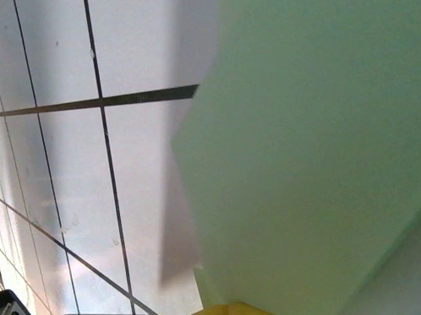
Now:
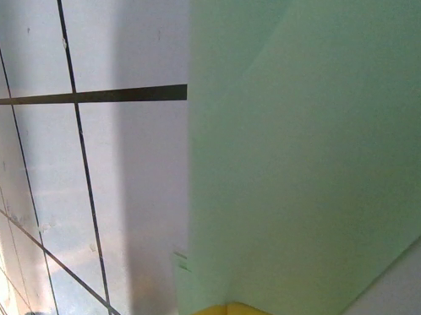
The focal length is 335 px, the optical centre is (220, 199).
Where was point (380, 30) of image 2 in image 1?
[371, 27]
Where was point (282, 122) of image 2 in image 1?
[292, 109]
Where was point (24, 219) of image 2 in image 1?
[47, 222]
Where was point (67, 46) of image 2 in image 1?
[94, 55]
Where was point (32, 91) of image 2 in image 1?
[58, 99]
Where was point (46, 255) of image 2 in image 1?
[68, 255]
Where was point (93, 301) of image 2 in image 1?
[115, 294]
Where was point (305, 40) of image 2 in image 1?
[310, 38]
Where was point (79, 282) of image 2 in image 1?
[102, 277]
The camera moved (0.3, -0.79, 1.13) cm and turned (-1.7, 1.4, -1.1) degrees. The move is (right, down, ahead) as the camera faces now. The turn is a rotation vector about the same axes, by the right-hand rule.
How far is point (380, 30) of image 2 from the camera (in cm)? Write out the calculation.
Same point in image 1: (371, 27)
Lens distortion: small
With the camera's turn undone = (371, 27) rotated by (1.7, -1.4, 1.1) degrees = (367, 19)
Parallax in x = 367 - 380 = -13 px
Pixels from centre = 367 - 220 = 147 px
Depth = (focal length * move right - pixels from centre * move ahead) / parallax = (335 * 0.3 - 147 * 1.13) / (-13) = (100.5 - 166.11) / (-13) = -65.61 / (-13) = 5.0 cm
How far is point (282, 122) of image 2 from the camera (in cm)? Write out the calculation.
Same point in image 1: (292, 109)
Lens distortion: small
With the camera's turn undone = (292, 109) rotated by (1.7, -1.4, 1.1) degrees = (286, 100)
Parallax in y = 100 - 122 = -22 px
Pixels from centre = 100 - 199 = -99 px
Depth = (focal length * move down - pixels from centre * move ahead) / parallax = (335 * (-0.79) - (-99) * 1.13) / (-22) = (-264.65 - (-111.87)) / (-22) = -152.78 / (-22) = 6.9 cm
